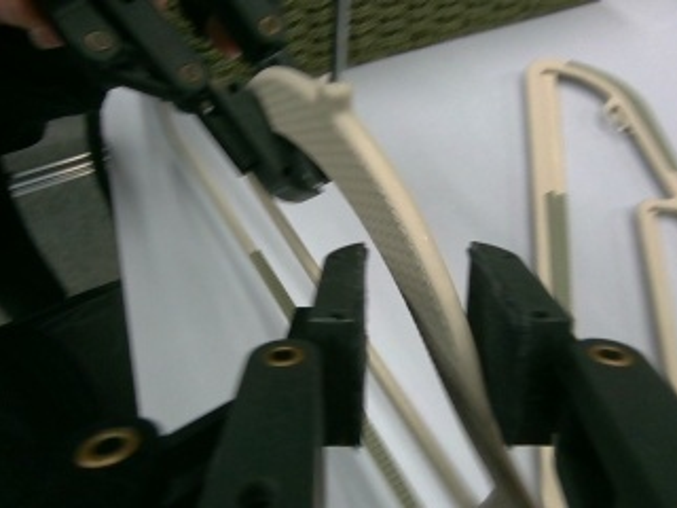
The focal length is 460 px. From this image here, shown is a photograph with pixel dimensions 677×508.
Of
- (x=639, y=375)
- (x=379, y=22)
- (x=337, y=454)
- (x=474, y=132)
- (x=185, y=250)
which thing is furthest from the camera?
(x=379, y=22)

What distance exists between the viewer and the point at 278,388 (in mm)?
66

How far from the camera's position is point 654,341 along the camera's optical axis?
0.686 ft

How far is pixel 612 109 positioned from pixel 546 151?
6.8 centimetres

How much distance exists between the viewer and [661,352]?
205mm

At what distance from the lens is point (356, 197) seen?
0.385 ft

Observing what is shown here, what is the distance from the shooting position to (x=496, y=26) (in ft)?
1.234

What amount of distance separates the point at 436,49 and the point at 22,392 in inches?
14.72

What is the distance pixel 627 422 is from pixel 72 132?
163.9 centimetres

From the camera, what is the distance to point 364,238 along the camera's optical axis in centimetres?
26.6

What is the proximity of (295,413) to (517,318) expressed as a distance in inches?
1.55

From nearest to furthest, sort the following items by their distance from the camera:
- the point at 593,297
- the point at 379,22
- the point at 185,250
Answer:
the point at 593,297 < the point at 185,250 < the point at 379,22

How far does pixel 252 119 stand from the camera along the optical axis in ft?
0.448

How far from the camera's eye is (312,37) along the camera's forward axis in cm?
33.5

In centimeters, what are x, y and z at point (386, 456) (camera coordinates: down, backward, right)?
(8.7, -19.6, 2.1)

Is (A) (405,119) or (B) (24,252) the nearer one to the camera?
(A) (405,119)

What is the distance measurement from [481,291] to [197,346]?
18.1cm

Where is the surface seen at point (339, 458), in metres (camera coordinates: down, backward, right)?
(0.088, -0.198, 0.001)

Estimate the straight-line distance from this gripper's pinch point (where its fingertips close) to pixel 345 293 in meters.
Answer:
0.029

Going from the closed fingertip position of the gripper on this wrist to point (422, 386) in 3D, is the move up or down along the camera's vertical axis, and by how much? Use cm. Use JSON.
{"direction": "down", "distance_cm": 5.5}

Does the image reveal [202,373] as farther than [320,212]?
No

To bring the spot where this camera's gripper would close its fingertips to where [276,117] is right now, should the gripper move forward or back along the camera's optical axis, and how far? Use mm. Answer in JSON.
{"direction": "forward", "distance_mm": 24}

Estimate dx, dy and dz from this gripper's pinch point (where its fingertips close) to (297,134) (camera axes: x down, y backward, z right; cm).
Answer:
(-4.0, -1.8, -3.0)

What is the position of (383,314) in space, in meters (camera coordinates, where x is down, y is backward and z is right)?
(0.031, -0.235, 0.024)

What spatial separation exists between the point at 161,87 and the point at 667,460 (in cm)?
14.1

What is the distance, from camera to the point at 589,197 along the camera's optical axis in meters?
0.264

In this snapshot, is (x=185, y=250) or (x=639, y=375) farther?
(x=185, y=250)
